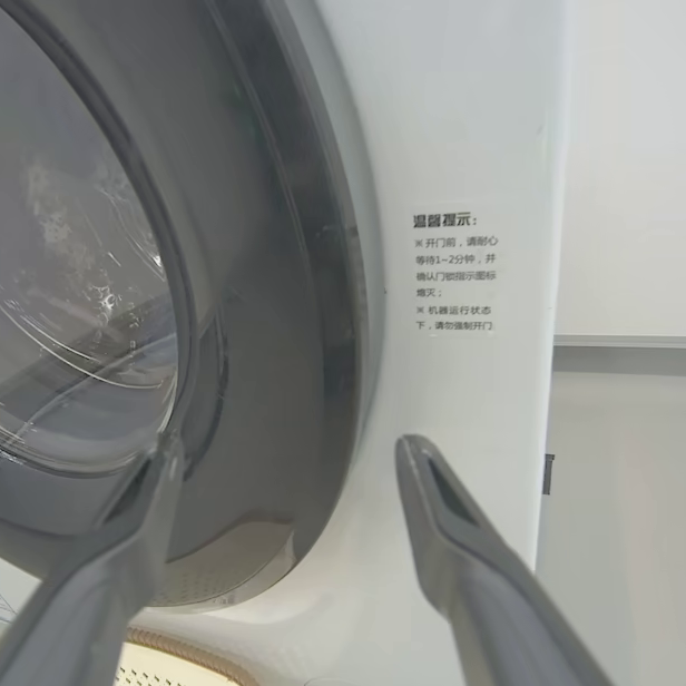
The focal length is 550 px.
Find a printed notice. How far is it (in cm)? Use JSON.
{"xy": [453, 237], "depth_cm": 18.7}
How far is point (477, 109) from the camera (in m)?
0.16
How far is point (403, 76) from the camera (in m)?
0.17
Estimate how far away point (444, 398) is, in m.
0.22
